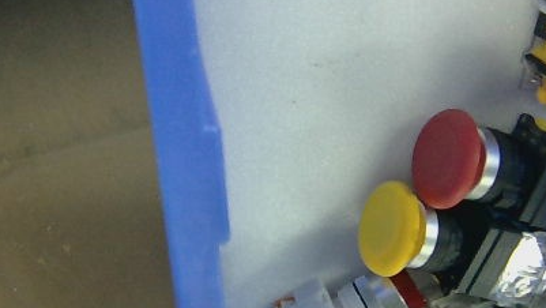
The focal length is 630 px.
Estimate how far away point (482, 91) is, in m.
0.27
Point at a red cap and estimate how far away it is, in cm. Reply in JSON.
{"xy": [450, 147], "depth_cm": 25.9}
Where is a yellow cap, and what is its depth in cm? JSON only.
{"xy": [392, 218], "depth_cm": 26.8}
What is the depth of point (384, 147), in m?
0.28
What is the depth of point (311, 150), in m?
0.28
